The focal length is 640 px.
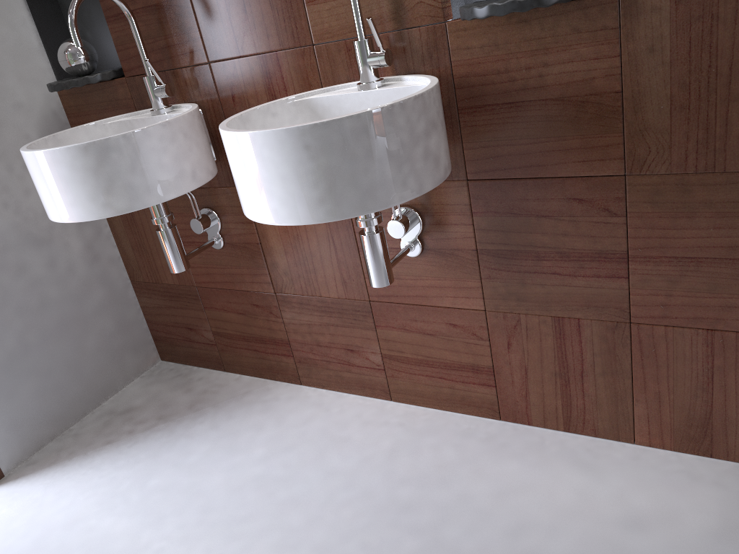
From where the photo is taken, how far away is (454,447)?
1.56 metres

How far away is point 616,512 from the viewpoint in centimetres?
129

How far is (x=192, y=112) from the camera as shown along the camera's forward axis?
149 cm

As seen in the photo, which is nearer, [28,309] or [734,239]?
[734,239]

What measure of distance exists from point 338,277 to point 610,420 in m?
0.74

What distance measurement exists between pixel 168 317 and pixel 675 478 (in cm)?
156

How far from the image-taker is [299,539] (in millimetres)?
1387

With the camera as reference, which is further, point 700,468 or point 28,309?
point 28,309

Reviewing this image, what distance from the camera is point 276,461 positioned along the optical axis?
1644 mm

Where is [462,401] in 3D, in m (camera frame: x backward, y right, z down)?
(-1.65, 0.24, 0.32)

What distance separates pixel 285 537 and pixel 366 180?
83 centimetres

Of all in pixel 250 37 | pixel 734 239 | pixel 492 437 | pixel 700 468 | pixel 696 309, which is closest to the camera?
pixel 734 239

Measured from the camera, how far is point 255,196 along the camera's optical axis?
3.66ft

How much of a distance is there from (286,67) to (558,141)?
0.64 metres

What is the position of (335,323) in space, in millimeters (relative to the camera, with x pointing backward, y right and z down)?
(-1749, -92, 127)

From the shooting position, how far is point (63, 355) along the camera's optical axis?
1.95 meters

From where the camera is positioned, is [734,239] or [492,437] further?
[492,437]

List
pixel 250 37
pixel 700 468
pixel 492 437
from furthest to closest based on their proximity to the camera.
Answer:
pixel 492 437
pixel 250 37
pixel 700 468

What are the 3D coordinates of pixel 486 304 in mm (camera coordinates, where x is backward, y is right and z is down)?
(-1473, 270, 62)

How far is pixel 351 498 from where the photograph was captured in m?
1.47

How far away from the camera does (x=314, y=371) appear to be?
1885 mm

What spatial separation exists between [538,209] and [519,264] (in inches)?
5.4

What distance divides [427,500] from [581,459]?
1.17 feet
